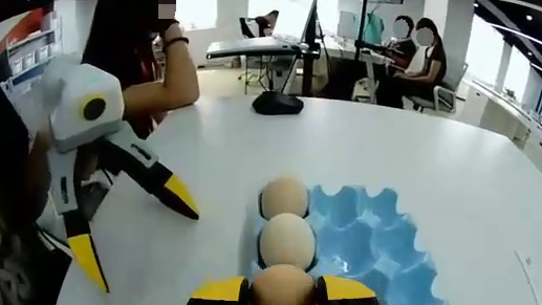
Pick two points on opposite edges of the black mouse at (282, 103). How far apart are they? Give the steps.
True size: about 10.2 cm
Endpoints: (253, 103), (303, 103)
Size in pixels = 303 - 253 = 50 px
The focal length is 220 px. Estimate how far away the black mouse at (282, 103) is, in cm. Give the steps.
Depth = focal length * true size / size in pixels = 220 * 10.2 / 50 = 44.9 cm
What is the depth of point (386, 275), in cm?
13.4
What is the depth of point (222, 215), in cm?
21.9
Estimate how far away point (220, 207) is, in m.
0.23
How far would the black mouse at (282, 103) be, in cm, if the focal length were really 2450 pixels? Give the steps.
Depth = focal length * true size / size in pixels = 2450 * 10.2 / 50 = 499.8 cm
